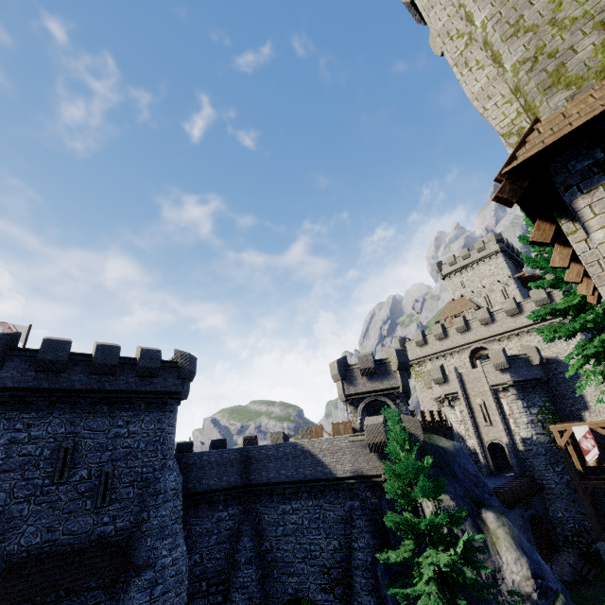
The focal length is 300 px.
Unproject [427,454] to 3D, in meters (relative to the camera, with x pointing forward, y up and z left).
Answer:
(21.80, -10.93, -9.03)

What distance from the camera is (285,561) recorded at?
67.0ft

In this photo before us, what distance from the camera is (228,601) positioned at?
19.5 metres

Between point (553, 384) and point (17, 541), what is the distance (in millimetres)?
43414

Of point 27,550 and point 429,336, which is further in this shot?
point 429,336

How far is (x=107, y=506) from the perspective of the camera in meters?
16.8

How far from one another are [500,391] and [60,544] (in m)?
36.9

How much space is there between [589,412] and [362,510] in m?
25.7

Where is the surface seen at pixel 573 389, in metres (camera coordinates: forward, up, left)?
(30.34, -8.77, -27.17)

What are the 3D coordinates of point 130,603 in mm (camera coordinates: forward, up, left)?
(15375, -15303, 8721)

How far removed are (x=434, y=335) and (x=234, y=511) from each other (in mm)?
32116

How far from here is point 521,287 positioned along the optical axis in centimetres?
4772

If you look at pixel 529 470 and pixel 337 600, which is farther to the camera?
pixel 529 470

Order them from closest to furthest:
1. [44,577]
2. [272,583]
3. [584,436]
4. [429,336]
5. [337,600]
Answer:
[44,577], [337,600], [272,583], [584,436], [429,336]

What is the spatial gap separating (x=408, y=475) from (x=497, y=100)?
52.5ft

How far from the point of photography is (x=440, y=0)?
27.5 ft

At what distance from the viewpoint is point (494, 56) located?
5750 mm

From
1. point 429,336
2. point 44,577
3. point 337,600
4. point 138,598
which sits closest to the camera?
point 44,577

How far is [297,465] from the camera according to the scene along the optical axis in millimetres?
22000

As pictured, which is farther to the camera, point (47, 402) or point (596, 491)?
point (596, 491)

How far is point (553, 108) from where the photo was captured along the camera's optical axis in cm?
470

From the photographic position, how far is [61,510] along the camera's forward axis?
1565cm

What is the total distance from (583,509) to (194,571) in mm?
32193
